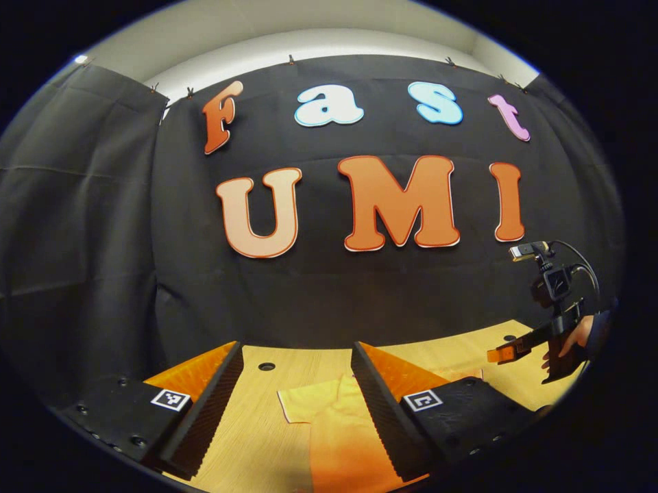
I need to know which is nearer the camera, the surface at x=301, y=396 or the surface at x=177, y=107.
surface at x=301, y=396

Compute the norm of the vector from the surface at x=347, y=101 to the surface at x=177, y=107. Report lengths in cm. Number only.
81.6

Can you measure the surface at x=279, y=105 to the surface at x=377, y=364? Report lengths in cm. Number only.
90.7

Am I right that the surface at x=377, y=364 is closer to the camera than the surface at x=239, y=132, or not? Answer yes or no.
Yes

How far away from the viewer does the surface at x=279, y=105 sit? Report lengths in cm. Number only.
66.1

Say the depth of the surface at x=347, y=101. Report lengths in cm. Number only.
61.5

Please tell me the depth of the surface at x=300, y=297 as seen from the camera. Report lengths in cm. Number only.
70.9

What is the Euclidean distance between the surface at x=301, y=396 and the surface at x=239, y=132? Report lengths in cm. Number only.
102.1

